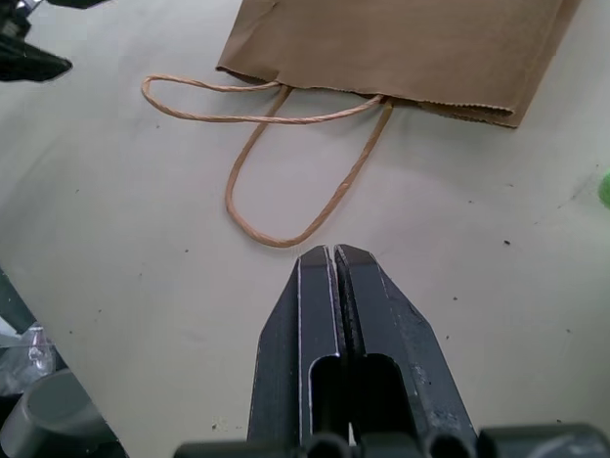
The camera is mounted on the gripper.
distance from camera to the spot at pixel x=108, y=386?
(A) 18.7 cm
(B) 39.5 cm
A
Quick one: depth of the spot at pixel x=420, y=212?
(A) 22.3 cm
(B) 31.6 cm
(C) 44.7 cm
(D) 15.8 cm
D
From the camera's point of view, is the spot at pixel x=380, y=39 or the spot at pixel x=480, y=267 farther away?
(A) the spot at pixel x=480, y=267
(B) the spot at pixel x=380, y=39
B
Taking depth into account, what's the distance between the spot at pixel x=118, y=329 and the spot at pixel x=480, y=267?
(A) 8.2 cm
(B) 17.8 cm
B
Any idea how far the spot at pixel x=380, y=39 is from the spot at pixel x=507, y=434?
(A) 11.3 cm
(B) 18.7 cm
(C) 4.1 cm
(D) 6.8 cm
B
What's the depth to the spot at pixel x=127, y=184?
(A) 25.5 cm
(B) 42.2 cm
A
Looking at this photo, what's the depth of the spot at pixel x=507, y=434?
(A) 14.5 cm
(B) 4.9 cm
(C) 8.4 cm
B
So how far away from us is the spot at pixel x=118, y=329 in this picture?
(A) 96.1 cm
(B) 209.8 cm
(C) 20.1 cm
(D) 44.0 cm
C
